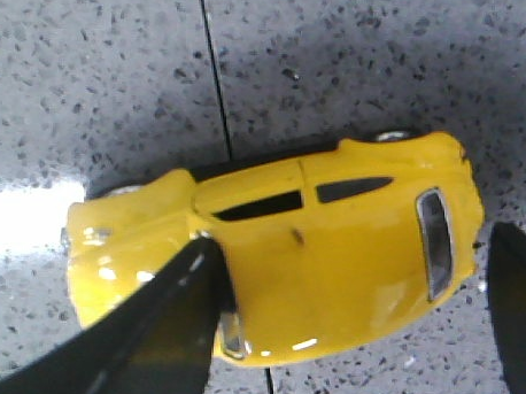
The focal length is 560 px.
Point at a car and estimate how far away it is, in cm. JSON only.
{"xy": [345, 240], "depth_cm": 11.4}
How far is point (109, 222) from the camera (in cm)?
12.3
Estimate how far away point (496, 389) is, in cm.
17.8
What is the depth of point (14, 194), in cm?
14.3
